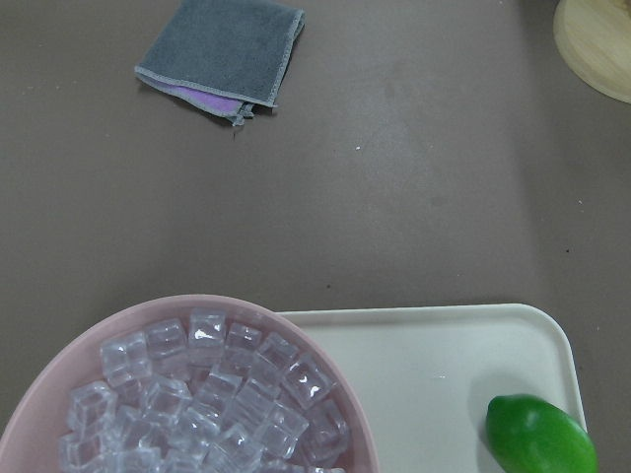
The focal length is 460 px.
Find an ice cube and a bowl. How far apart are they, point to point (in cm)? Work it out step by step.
Ice cube: pixel (207, 327), depth ≈ 26.3 cm
Bowl: pixel (35, 426), depth ≈ 25.3 cm
Offset across the image ≈ 10.8 cm
Depth offset = 26.3 - 25.3 = 1.0 cm
Straight-line distance = √(offset across the image² + depth offset²) = √(10.8² + 1.0²) = 10.8 cm
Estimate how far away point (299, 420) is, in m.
0.263
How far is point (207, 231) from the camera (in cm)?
37.7
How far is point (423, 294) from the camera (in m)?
0.348
